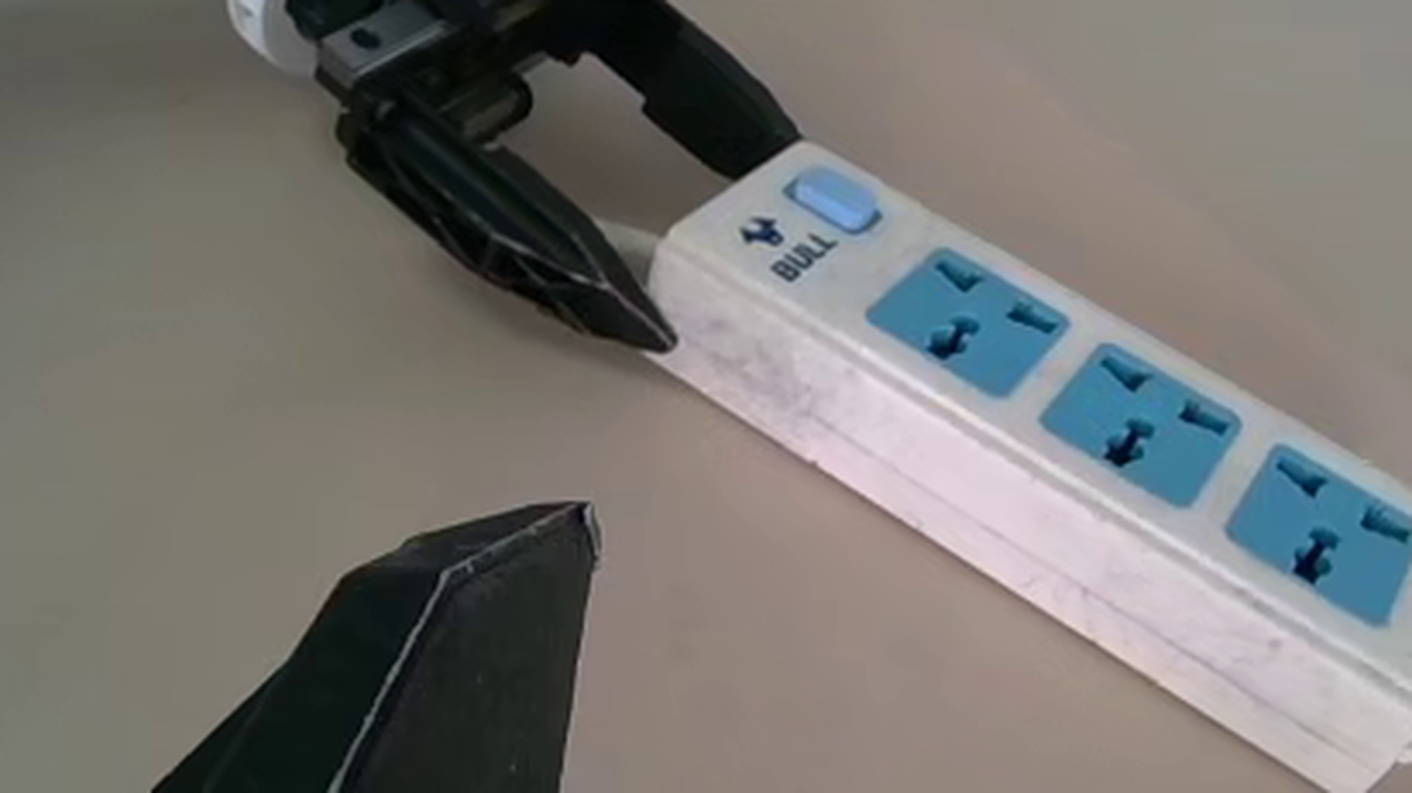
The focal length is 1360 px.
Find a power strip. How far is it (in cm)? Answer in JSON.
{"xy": [1169, 513], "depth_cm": 26.4}
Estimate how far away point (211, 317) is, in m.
0.277
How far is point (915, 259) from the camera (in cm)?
30.1
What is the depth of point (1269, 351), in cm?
37.1
